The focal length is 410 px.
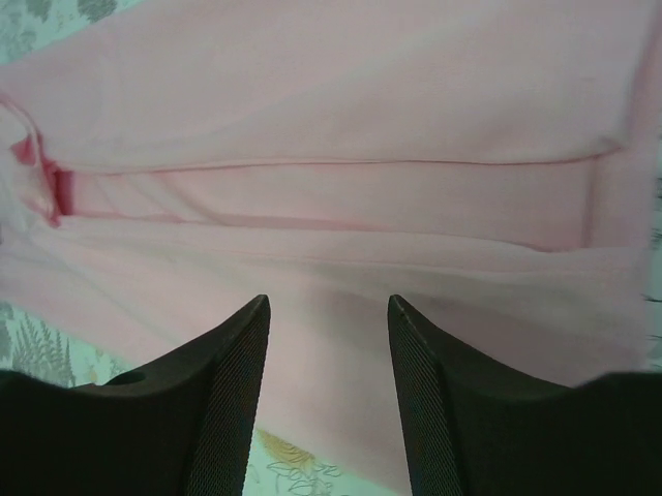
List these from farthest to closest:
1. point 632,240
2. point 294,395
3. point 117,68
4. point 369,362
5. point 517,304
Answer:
point 117,68, point 294,395, point 369,362, point 517,304, point 632,240

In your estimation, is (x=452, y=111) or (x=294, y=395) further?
(x=294, y=395)

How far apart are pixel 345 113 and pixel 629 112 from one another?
0.101m

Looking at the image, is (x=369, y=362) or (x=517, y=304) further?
(x=369, y=362)

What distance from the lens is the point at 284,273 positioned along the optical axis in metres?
0.204

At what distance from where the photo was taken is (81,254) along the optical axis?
12.93 inches

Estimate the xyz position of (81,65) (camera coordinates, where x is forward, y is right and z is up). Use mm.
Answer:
(301, -187, 140)

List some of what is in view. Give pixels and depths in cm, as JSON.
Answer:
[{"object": "pink cloth", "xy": [342, 94], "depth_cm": 17.5}]

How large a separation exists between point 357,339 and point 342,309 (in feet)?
0.049

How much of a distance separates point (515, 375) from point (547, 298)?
0.235ft

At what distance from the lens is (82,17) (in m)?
0.294

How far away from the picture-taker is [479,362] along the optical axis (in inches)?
3.35

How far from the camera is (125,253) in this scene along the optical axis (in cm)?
28.8

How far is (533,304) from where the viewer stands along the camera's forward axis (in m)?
0.140

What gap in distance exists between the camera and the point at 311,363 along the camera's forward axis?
19.9cm

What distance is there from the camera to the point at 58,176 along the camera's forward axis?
33.9 centimetres

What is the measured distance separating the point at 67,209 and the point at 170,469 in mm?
341

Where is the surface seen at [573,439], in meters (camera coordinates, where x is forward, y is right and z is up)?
(0.040, 0.024, -0.019)
